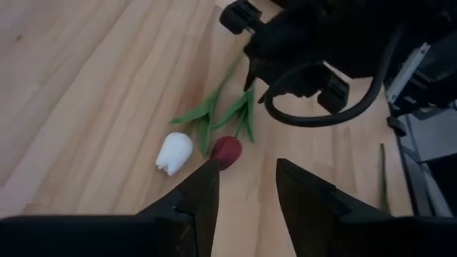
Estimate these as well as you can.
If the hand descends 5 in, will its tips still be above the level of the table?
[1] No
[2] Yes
2
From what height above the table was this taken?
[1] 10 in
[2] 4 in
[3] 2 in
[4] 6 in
1
